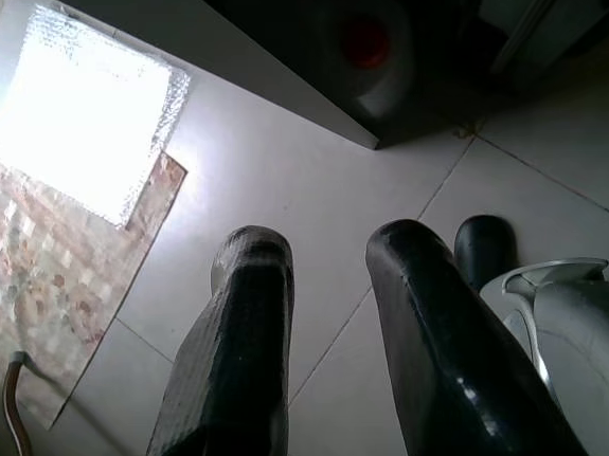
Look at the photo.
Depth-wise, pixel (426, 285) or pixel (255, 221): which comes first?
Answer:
pixel (426, 285)
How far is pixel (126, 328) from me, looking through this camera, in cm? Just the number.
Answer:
78.4
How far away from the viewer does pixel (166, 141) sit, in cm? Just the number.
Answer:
70.4
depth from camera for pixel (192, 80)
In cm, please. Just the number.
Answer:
67.4
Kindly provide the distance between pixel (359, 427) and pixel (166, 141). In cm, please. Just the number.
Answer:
55.4
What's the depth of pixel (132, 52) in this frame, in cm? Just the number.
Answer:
69.8
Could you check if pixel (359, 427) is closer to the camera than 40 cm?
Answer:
No
